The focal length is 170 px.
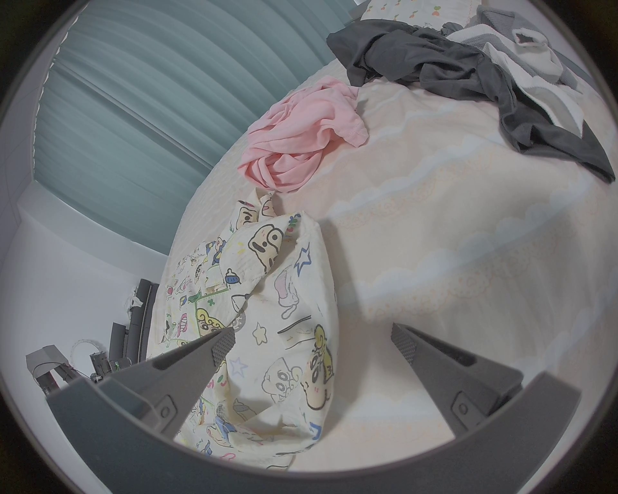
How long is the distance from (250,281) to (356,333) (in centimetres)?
10.9

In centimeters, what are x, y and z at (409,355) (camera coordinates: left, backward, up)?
(-5.1, -6.6, -5.4)

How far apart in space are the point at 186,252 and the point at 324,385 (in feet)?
2.05

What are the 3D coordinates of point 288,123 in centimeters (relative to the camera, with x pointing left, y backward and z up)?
(2.5, -18.0, 15.5)

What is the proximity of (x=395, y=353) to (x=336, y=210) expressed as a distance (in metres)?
0.12

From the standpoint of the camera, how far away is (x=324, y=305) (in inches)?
3.93

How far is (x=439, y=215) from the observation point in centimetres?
9.4

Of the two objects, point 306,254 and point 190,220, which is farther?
point 190,220

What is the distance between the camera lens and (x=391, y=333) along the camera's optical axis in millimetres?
88

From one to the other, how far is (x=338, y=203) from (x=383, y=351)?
0.13m

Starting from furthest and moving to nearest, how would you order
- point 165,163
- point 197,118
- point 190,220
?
point 165,163
point 197,118
point 190,220

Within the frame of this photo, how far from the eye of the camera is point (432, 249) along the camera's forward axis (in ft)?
0.30

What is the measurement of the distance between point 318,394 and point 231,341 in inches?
2.34

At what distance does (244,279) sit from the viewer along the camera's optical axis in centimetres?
15.9

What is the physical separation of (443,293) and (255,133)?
318 millimetres

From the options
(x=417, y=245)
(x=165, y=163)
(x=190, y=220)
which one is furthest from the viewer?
(x=165, y=163)

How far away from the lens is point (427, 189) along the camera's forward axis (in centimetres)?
10.6

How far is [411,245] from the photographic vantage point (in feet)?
0.33

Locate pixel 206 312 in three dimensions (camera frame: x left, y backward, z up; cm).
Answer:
(11.5, -16.3, -7.4)

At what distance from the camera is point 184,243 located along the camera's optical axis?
603 mm

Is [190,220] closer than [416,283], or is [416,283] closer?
[416,283]

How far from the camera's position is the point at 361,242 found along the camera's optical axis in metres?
0.12
